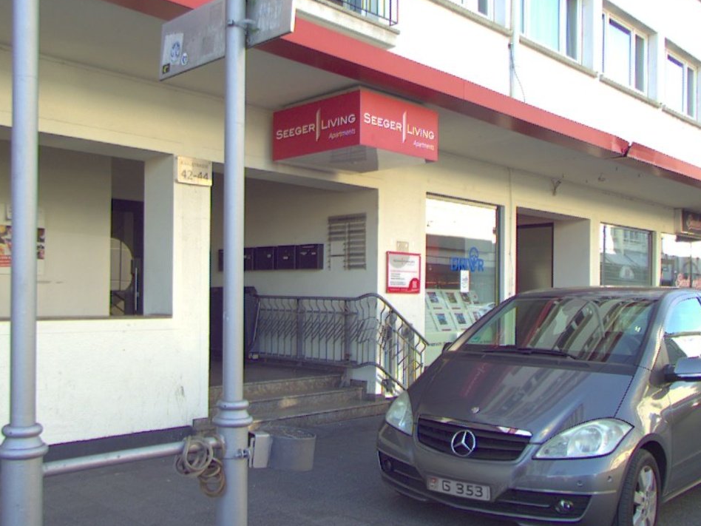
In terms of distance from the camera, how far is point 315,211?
390 inches

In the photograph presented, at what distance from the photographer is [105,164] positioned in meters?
10.3

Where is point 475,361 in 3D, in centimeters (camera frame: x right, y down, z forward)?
(85, 67, 522)

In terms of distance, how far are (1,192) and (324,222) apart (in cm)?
405

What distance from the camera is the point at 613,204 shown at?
14262mm

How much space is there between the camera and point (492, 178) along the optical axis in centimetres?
1111

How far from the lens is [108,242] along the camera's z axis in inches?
335

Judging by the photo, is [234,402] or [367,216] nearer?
[234,402]

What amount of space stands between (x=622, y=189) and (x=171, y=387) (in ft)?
34.8

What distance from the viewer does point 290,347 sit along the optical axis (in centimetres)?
1013

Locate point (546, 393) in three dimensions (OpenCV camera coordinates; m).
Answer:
(1.21, 0.78, 4.70)

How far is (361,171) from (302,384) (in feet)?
8.36

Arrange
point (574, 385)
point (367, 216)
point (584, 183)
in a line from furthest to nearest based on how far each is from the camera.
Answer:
point (584, 183), point (367, 216), point (574, 385)

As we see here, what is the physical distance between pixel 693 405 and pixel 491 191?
6328 mm

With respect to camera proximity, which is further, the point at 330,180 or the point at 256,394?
the point at 330,180

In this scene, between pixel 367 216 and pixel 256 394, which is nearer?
pixel 256 394

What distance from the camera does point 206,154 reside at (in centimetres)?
716

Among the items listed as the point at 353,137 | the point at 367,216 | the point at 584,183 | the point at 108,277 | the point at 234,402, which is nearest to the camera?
the point at 353,137

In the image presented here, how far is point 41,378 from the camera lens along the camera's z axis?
5.82 meters

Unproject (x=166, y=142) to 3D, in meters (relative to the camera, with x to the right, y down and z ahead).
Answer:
(-1.74, -1.09, 6.81)

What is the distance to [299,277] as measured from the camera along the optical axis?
10074 millimetres

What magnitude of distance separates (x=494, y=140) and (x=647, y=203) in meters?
6.99

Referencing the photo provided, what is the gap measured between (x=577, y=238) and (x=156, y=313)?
30.1 ft
